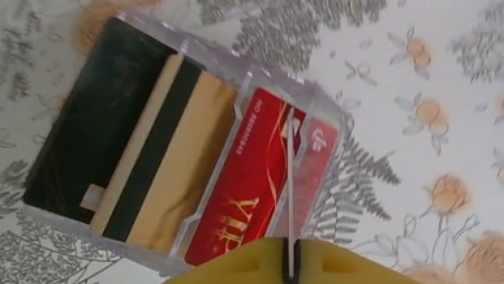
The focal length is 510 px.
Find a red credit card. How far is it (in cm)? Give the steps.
Location: (240, 209)
Edge pixels: (219, 173), (278, 198)
Span in the image = sqrt((278 - 219)**2 + (198 - 173)**2) = 64 px
Real span ~ 3.1 cm
Distance from the camera = focal length * real span / span in the image = 510 * 3.1 / 64 = 24.7 cm
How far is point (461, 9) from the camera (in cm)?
28.9
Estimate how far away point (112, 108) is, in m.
0.230
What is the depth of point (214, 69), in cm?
25.2
